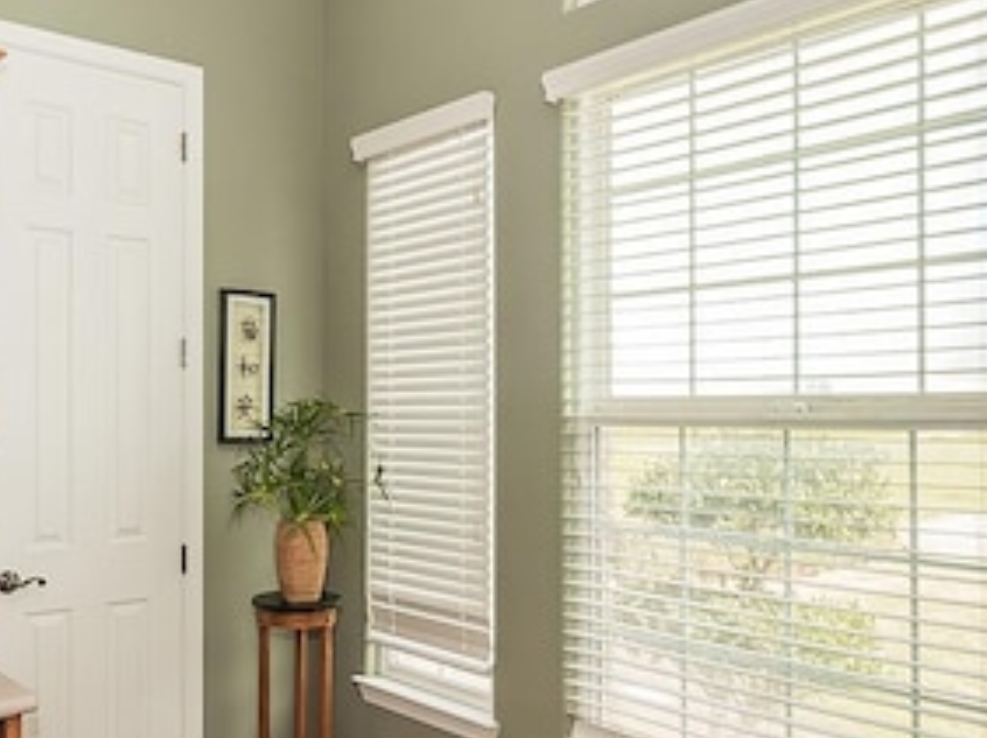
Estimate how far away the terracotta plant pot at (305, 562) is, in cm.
326.8
